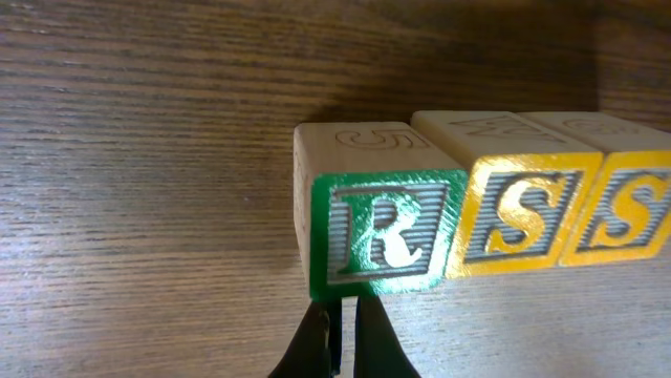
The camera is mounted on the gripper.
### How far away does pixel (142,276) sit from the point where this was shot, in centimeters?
That's 9.7 cm.

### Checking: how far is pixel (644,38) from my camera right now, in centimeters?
9.3 cm, roughly.

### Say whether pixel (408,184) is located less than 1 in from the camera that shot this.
no

